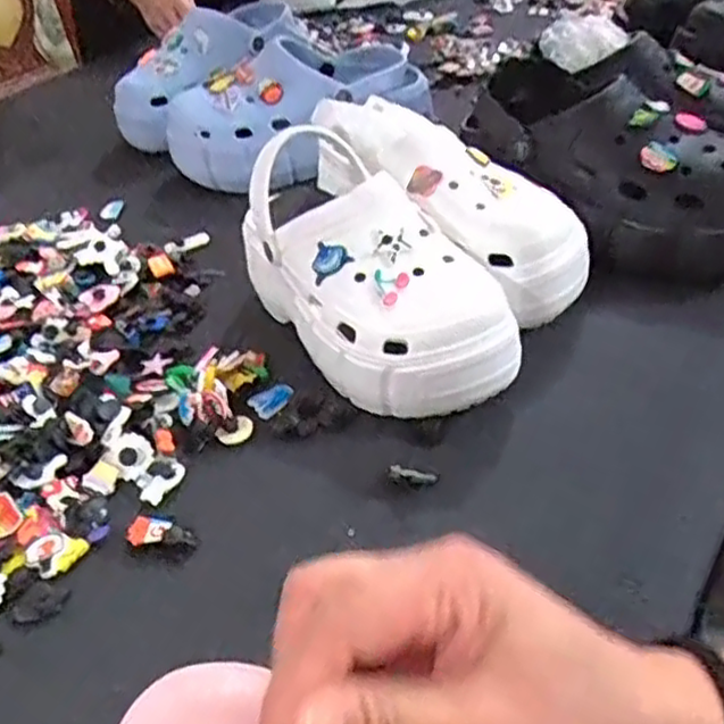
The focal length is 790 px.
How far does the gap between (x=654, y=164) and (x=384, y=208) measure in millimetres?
206

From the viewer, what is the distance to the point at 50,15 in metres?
2.388

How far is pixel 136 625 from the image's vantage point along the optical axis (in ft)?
1.360

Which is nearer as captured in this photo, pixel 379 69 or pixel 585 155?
pixel 585 155

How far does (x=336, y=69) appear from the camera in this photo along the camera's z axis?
2.584 feet

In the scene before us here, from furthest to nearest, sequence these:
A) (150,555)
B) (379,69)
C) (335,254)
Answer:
1. (379,69)
2. (335,254)
3. (150,555)

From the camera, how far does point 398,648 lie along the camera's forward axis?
0.223 meters

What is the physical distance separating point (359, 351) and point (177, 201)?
1.183 feet

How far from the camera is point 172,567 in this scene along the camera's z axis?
43.8 centimetres

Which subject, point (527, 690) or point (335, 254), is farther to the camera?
point (335, 254)

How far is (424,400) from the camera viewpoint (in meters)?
0.484

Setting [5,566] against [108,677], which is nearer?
[108,677]

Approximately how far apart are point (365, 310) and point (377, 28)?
0.731 m

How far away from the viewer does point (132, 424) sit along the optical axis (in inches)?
20.34

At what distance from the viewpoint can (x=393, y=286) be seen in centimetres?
48.8

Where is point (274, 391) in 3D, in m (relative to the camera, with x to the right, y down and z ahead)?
(-0.060, 0.020, 0.539)

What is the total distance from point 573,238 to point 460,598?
366 millimetres

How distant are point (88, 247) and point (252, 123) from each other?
190 mm

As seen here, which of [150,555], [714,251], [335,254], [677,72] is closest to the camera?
[150,555]

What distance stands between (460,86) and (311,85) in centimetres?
27.7

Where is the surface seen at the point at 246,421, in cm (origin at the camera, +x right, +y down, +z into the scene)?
(-7.6, 3.9, 51.6)

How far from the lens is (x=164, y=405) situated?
53.8cm

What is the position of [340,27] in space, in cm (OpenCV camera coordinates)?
(-3.0, -46.9, 111.9)
